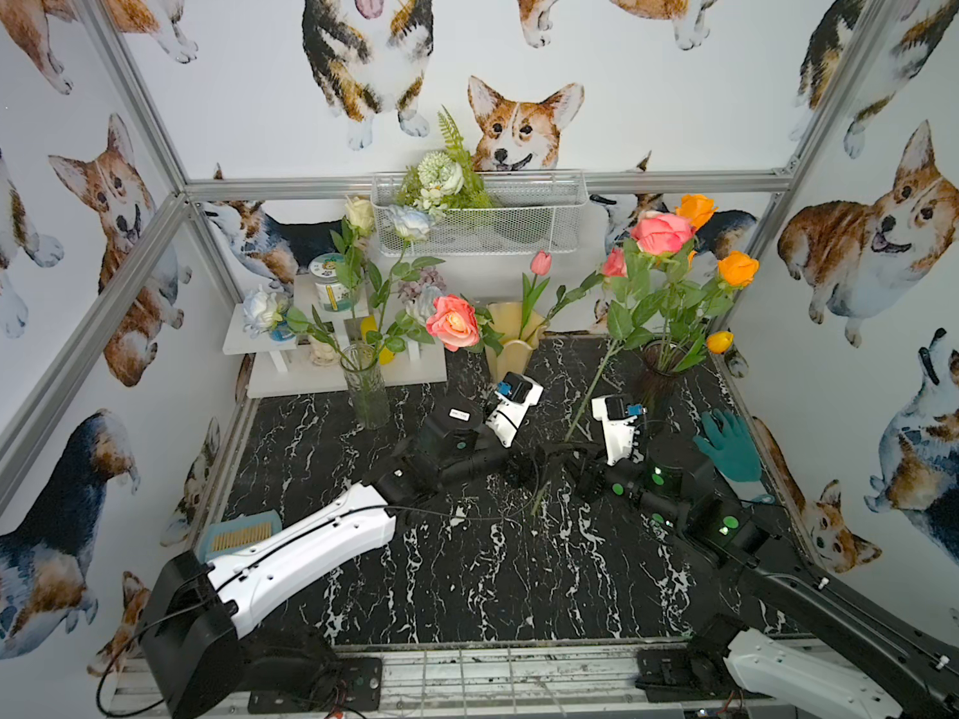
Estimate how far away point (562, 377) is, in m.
1.168
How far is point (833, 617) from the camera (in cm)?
46.7
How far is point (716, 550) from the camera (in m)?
0.534
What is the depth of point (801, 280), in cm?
97.0
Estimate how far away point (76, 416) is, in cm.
69.9
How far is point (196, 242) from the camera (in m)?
1.000
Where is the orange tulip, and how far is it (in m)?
(718, 343), 0.807 m
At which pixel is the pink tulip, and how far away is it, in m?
(540, 263), 0.905 m
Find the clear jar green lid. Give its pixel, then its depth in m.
(330, 292), 0.934 m
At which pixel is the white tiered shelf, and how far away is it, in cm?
(331, 334), 109.7 cm
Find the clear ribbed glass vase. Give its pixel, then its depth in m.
(371, 405), 1.011 m
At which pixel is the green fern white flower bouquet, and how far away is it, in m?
(446, 179), 0.789 m
